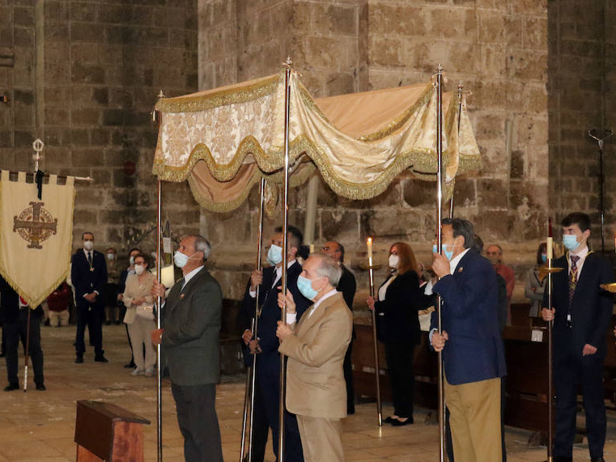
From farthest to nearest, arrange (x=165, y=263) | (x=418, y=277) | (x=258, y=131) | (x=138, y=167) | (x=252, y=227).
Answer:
(x=138, y=167), (x=165, y=263), (x=252, y=227), (x=418, y=277), (x=258, y=131)

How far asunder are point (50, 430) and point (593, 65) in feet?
49.9

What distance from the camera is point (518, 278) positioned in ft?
38.5

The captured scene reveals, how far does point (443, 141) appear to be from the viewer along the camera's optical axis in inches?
272

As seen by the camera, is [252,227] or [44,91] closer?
[252,227]

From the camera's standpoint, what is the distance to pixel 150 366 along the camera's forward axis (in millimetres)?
13053

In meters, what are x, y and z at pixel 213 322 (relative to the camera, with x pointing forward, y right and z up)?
(6.77, -0.56, -0.55)

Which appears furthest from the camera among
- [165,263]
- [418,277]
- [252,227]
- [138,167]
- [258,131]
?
[138,167]

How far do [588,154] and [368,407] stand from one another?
1246 cm

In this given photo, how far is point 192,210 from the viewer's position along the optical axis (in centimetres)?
1986

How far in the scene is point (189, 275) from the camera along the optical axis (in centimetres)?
695

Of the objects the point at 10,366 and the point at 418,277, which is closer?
the point at 418,277

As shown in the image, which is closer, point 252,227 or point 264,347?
point 264,347

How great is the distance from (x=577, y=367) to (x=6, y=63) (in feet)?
46.4

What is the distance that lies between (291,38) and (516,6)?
2551 millimetres

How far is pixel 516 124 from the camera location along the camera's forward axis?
11588 millimetres

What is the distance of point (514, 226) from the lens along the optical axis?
38.1 ft

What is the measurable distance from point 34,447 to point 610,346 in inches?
189

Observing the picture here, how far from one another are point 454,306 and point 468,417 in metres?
0.62

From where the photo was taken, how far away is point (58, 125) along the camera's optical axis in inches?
751

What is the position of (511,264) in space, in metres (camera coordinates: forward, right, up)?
(11.50, 2.07, -0.34)

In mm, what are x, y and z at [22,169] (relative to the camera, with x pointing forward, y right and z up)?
(19479, -4845, 1039)

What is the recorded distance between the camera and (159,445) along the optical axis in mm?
6882
